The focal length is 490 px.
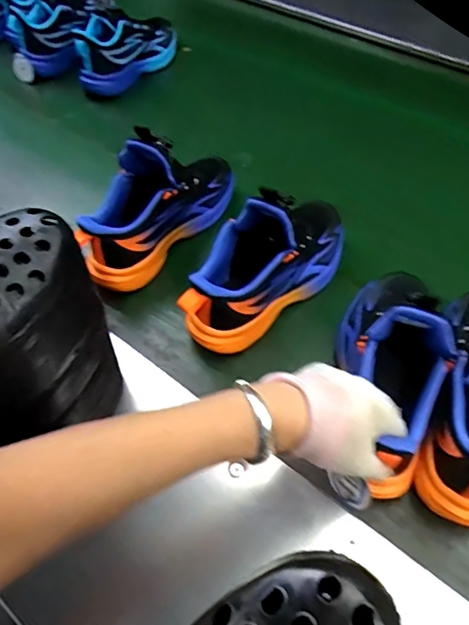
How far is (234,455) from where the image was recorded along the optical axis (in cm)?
31.8

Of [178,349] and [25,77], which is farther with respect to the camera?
[25,77]

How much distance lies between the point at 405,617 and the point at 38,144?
947 millimetres

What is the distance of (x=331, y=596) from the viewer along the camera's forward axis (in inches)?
7.42

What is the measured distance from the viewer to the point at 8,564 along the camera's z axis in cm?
26.2

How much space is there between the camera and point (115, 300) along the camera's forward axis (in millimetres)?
620

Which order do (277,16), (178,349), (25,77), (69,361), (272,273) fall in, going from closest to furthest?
(69,361) < (272,273) < (178,349) < (25,77) < (277,16)

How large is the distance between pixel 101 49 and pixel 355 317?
632mm

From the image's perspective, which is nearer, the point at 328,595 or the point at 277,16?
the point at 328,595

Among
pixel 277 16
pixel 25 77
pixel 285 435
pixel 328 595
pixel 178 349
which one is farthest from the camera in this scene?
pixel 277 16

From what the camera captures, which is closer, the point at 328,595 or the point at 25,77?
the point at 328,595

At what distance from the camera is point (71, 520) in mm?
277

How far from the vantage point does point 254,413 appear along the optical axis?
317 mm

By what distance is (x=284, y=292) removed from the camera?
55.4 centimetres

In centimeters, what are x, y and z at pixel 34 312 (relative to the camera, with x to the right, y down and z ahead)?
(-13.9, 0.0, 34.3)

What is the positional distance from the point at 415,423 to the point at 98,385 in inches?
11.04

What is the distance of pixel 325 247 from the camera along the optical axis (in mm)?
591

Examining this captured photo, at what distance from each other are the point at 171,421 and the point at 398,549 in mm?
267

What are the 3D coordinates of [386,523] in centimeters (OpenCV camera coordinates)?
(13.8, 19.1, 44.7)

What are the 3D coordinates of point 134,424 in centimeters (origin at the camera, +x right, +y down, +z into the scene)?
(-6.1, 6.8, 29.8)

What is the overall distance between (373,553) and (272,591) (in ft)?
0.858

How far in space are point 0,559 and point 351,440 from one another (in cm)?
23.1

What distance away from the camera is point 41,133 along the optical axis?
0.942 meters
